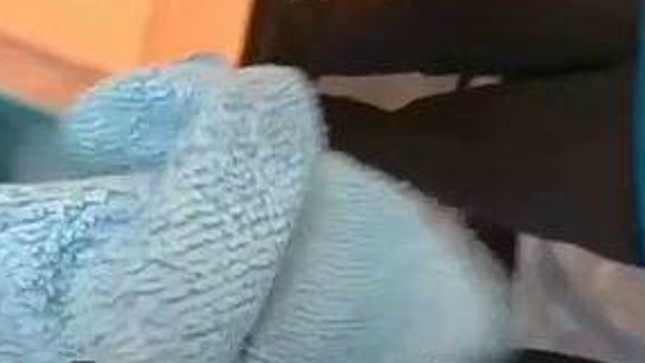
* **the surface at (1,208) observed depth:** 11 cm.
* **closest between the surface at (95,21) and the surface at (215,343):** The surface at (215,343).
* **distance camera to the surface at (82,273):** 11 cm.
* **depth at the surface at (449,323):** 14 cm.
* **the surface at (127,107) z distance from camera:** 14 cm.
